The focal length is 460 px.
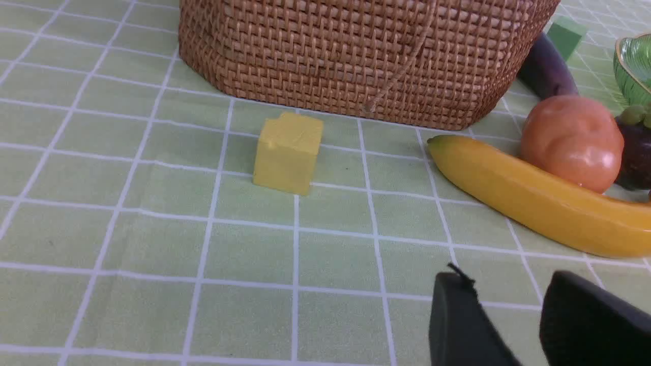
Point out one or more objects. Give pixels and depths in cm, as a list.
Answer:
- banana [539,203]: 28.4 cm

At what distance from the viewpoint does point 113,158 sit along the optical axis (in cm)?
26.9

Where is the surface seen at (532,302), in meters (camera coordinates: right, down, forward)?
(0.123, 0.069, 0.279)

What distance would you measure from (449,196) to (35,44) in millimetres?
314

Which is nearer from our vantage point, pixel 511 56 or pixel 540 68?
pixel 511 56

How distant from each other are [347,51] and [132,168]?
0.493 feet

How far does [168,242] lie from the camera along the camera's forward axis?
238mm

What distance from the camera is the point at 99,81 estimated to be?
31.7cm

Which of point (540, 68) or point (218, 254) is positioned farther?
point (540, 68)

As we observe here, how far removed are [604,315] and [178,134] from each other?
264 millimetres

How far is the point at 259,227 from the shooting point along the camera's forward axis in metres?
0.262

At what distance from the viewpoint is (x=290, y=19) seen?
286 mm

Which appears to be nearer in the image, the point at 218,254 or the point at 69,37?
the point at 218,254

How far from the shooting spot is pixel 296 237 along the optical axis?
0.868ft

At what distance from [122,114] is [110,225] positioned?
0.095 metres

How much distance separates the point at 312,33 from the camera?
0.290 metres

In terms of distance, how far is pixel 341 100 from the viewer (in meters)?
0.327

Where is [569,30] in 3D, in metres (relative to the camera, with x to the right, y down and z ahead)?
(0.254, -0.167, 0.487)
